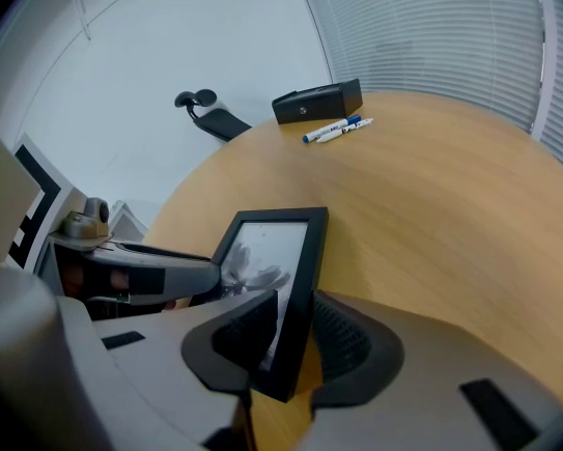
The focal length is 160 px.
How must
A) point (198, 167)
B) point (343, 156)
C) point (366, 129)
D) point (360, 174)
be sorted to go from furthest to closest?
point (198, 167) → point (366, 129) → point (343, 156) → point (360, 174)

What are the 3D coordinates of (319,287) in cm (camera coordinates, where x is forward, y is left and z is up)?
(11.8, -2.9, -4.9)

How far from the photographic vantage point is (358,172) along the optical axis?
7.24 inches

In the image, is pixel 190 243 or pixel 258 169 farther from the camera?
pixel 258 169

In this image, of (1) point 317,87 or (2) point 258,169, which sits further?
(1) point 317,87

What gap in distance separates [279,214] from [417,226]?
0.136m

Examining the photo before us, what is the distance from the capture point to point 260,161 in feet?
1.034

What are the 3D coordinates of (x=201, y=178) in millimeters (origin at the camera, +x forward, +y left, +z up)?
(406, 225, 127)

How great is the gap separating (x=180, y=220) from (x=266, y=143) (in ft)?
0.913

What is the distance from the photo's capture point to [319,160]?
234 millimetres

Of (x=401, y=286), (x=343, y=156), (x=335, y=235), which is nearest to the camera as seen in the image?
(x=401, y=286)

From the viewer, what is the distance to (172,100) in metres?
0.864

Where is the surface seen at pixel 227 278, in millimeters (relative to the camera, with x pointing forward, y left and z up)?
(146, 52, -51)

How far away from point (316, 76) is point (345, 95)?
1077 mm

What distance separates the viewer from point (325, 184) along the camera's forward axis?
192 mm

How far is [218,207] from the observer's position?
0.835 ft

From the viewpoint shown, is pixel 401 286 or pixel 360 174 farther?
pixel 360 174

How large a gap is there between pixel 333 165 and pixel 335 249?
0.138 metres

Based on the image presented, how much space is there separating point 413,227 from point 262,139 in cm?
43.7

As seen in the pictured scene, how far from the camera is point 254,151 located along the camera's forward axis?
371 mm

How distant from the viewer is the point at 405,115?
0.823ft

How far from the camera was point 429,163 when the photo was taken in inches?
5.78

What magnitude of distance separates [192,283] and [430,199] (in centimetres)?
23.3
